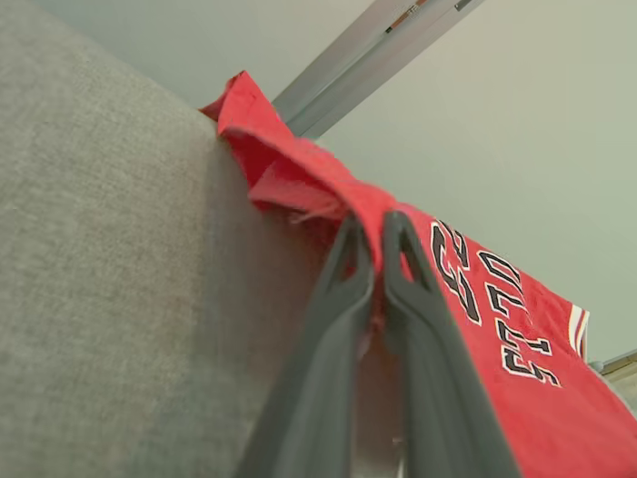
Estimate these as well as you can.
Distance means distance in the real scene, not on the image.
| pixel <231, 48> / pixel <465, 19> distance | 24 cm. |
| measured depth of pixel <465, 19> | 43 cm. |
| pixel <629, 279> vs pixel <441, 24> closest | Pixel <441, 24>. |
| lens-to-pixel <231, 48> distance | 46 cm. |
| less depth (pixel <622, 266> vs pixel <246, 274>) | Pixel <246, 274>. |
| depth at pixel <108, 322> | 12 cm. |
